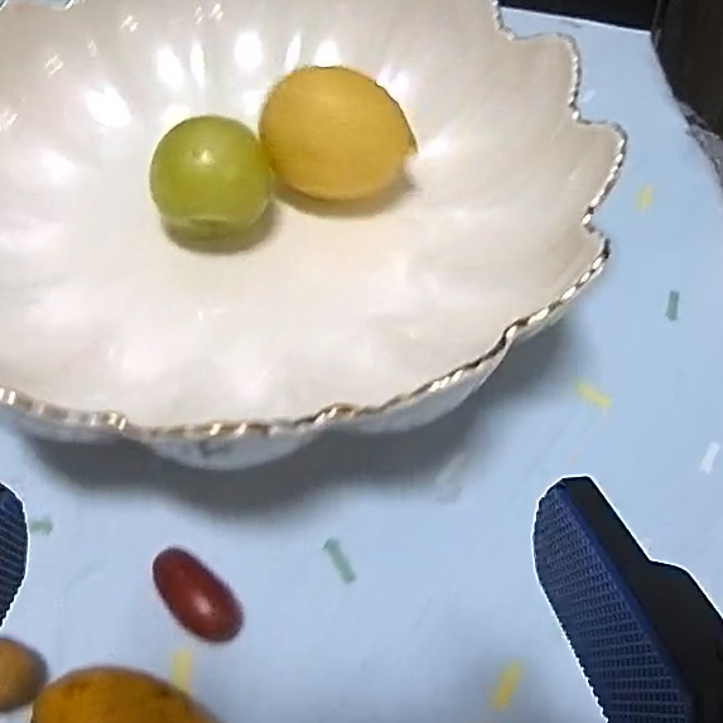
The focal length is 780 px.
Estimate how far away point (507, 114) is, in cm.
31.6
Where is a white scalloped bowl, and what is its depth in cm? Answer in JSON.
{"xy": [63, 278], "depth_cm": 30.3}
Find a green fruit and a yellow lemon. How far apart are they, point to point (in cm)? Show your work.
Green fruit: pixel (212, 176), depth ≈ 28.8 cm
Yellow lemon: pixel (336, 134), depth ≈ 28.8 cm
Difference across the image ≈ 4.9 cm
Depth difference = 28.8 - 28.8 = 0.0 cm
Distance = sqrt(difference across the image^2 + depth difference^2) = sqrt(4.9^2 + 0.0^2) = 4.9 cm
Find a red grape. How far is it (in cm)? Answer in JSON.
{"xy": [198, 592], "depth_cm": 21.3}
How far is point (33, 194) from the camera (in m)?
0.33
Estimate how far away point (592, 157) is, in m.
0.26
